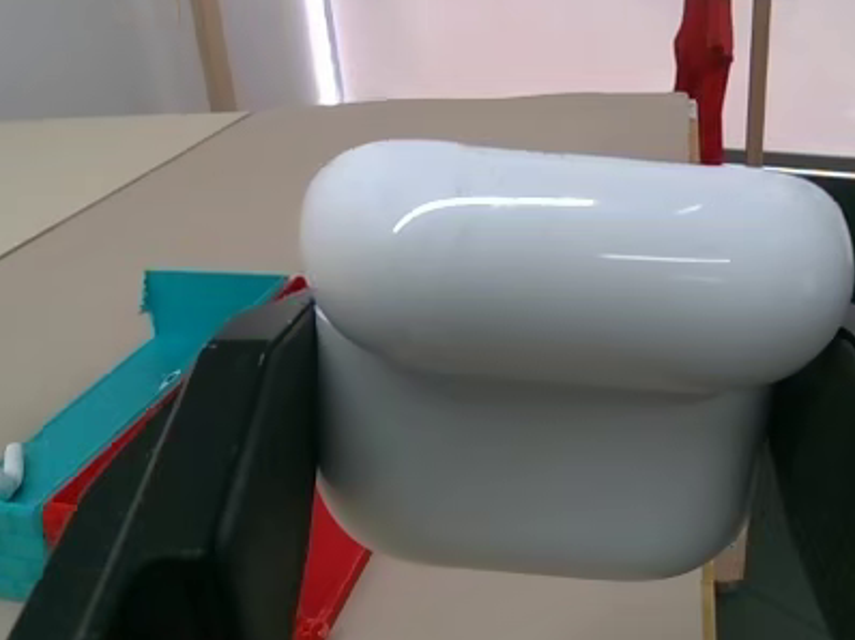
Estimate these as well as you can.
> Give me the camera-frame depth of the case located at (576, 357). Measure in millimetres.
The camera is 76 millimetres from the case located at (576, 357).
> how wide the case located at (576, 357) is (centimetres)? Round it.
Approximately 5 centimetres.
